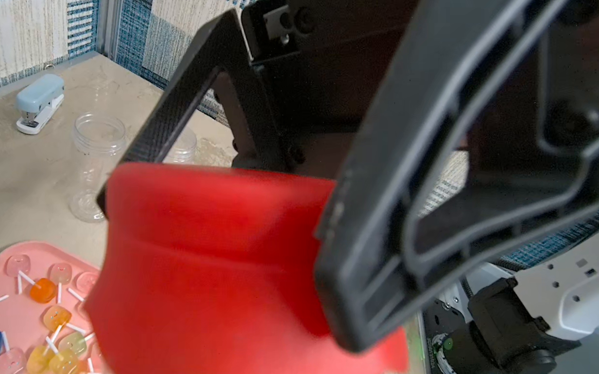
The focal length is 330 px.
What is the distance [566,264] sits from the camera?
1.303 feet

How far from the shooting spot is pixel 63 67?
52.5 centimetres

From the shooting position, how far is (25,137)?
0.385m

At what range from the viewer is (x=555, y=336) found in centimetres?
39.5

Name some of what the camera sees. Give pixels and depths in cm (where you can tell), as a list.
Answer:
- red lid (224, 276)
- stapler (40, 104): 38.3 cm

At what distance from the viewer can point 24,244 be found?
0.958ft

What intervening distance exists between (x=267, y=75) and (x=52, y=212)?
35.5 centimetres

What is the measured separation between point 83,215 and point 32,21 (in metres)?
0.340

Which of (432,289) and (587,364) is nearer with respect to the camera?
(432,289)

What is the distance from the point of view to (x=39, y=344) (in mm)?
248

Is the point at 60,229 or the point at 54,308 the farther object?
the point at 60,229

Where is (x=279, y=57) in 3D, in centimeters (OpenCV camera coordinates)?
(-0.9, -4.6, 12.7)

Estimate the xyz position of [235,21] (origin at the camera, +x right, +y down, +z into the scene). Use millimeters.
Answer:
(-24, -56, 117)

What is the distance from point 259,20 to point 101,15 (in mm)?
666

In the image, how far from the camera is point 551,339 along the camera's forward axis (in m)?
0.398

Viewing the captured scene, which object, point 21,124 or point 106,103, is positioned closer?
point 21,124

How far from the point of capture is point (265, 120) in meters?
0.132

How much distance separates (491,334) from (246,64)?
1.430 ft
